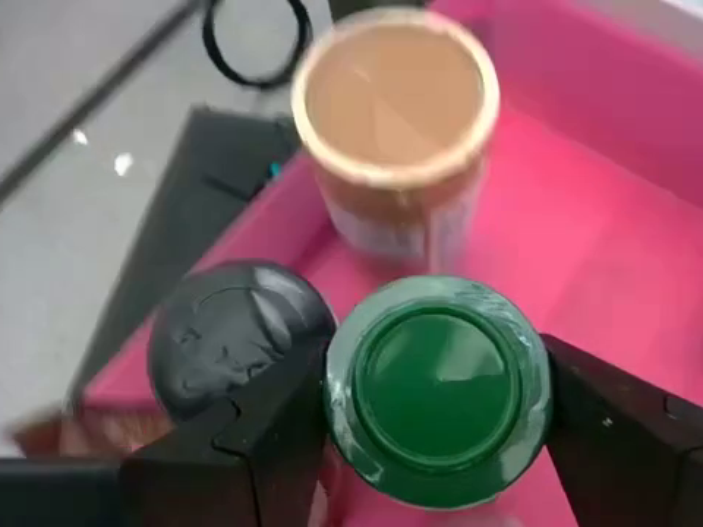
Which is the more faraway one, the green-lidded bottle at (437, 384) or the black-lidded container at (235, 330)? The black-lidded container
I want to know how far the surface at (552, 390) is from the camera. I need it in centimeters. 8.6 centimeters
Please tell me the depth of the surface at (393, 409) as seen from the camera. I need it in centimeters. 8.0 centimeters
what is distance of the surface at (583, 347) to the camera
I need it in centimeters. 19.7 centimeters
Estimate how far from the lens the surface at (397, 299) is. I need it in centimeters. 8.6 centimeters
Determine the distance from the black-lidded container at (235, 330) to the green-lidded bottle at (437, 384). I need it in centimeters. 4.8 centimeters
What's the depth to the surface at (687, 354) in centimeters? 19.1 centimeters
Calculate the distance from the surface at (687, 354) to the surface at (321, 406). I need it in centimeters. 17.9 centimeters
